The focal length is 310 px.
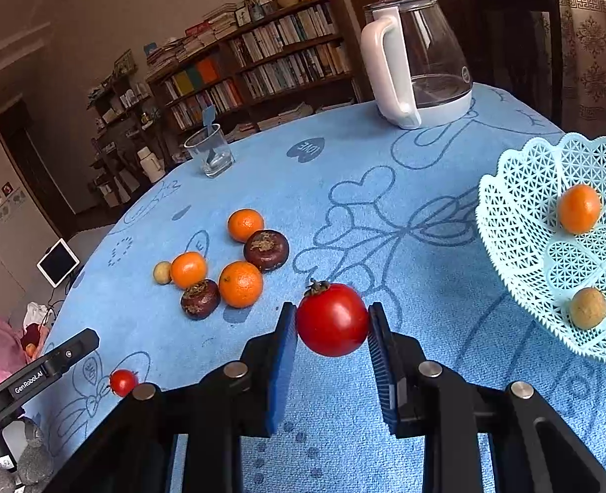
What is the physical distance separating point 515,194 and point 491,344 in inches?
4.69

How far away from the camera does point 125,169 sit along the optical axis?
6.937 feet

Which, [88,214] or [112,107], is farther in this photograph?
[88,214]

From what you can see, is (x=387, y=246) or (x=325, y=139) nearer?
(x=387, y=246)

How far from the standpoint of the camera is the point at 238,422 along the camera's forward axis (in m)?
0.065

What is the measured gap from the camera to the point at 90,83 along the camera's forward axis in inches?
93.83

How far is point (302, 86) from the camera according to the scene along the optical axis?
1.782m

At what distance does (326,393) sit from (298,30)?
1.949 metres

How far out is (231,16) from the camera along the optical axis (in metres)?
1.533

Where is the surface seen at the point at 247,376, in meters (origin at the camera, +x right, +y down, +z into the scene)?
(-0.016, 0.035, 0.077)

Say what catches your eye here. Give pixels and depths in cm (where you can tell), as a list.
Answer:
- light blue lattice basket (522, 228): 18.7 cm
- glass kettle (416, 64)
- tan round fruit (589, 307)

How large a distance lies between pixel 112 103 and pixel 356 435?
3483 millimetres

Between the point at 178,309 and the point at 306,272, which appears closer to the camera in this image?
the point at 306,272

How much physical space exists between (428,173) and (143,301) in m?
0.354

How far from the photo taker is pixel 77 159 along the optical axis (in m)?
3.190

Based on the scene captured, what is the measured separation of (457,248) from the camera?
0.218 m

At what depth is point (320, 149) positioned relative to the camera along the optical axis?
0.436 m

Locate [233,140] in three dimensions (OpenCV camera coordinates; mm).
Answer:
(-551, -813, 2235)
